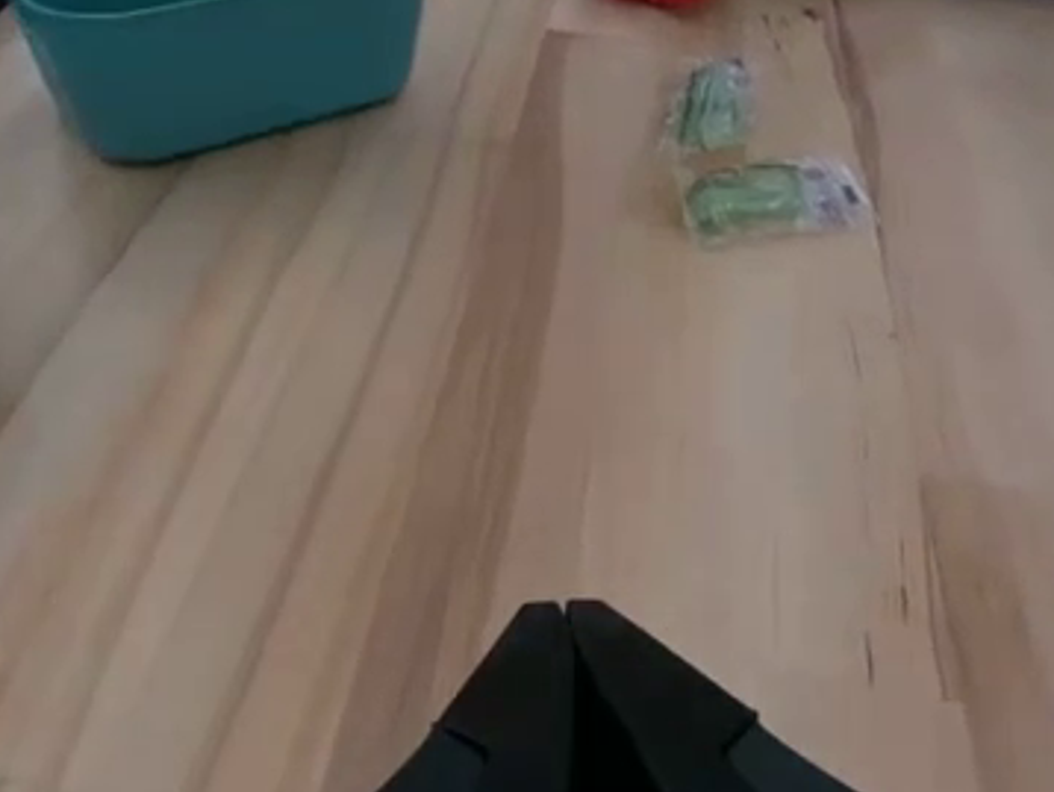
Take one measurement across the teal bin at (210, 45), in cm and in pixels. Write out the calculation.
True size ≈ 14.0 cm
Edges: (33, 52), (413, 52)
Size in pixels = 413 - 33 = 380 px
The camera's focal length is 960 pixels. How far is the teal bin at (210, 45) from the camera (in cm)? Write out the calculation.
Depth = focal length × true size / size in pixels = 960 × 14.0 / 380 = 35.4 cm
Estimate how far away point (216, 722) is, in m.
0.209
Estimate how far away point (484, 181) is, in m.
0.357
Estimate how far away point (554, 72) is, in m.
0.417
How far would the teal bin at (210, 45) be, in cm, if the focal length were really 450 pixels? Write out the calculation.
Depth = focal length × true size / size in pixels = 450 × 14.0 / 380 = 16.6 cm
